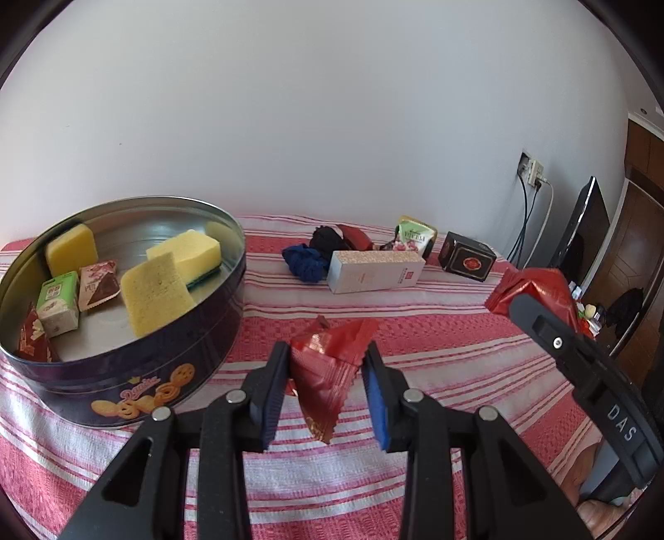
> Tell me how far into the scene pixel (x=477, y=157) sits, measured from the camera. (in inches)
Roughly 18.4 in from the viewpoint.
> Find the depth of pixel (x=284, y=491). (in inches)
Around 4.3 in.
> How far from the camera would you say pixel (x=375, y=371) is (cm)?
Roughly 9.3 cm.
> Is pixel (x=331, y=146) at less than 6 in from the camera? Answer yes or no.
No
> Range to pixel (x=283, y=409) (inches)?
It's roughly 6.2 in from the lens.
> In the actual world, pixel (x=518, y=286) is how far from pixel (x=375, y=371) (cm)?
Estimated: 10.3 cm.
